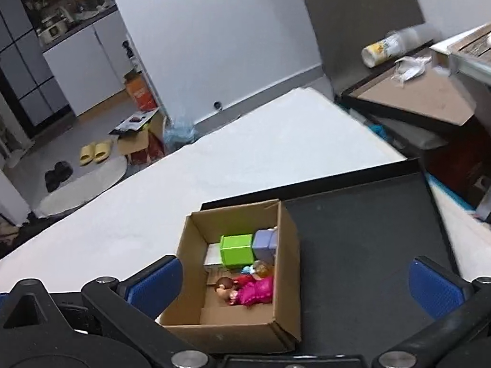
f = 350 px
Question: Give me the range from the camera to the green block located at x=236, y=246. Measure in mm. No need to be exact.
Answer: 521 millimetres

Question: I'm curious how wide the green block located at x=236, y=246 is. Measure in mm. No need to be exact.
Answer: 50 millimetres

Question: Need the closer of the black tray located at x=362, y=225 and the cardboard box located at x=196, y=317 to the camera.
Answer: the cardboard box

